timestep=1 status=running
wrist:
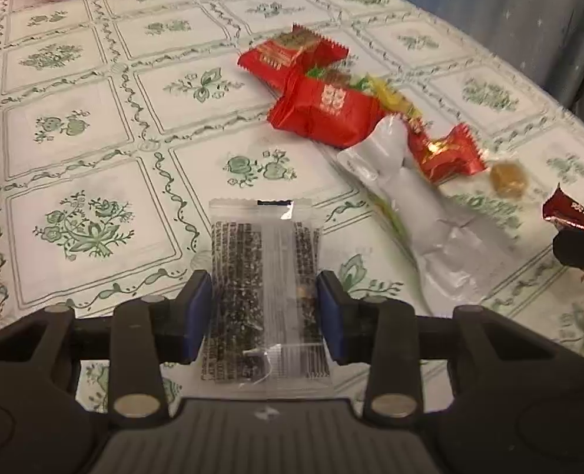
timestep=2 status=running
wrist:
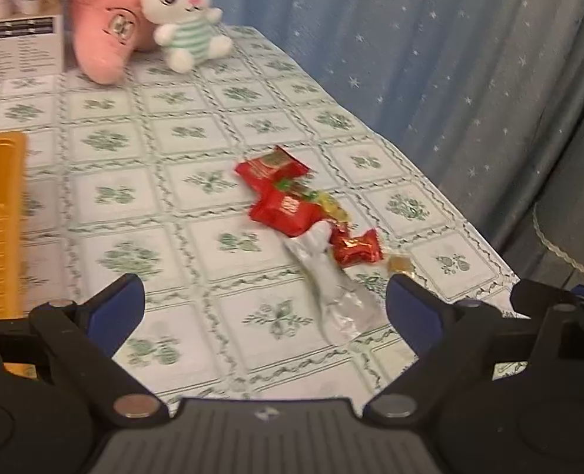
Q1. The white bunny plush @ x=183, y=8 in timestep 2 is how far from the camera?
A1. 55.0 cm

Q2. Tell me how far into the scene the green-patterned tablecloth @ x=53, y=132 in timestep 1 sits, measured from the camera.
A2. 24.6 cm

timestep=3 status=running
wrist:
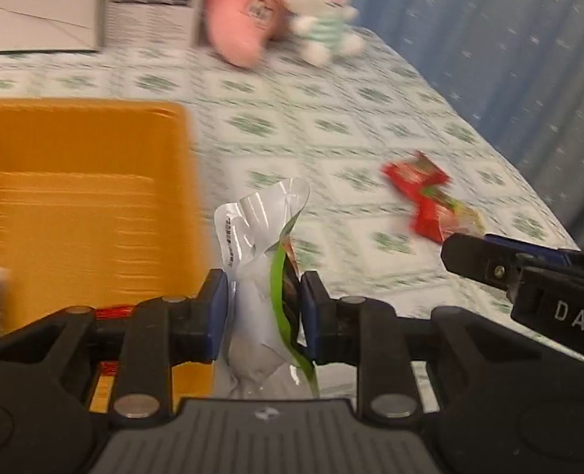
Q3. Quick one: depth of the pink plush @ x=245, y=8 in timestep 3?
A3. 55.4 cm

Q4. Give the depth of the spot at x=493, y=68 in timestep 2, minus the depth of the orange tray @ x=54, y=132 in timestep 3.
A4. 73.0 cm

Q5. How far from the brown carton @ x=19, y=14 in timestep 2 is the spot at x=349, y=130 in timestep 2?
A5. 49.6 cm

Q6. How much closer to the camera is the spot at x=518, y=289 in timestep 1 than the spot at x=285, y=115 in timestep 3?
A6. 29.7 cm

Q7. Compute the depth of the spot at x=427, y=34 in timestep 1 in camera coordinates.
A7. 37.2 cm

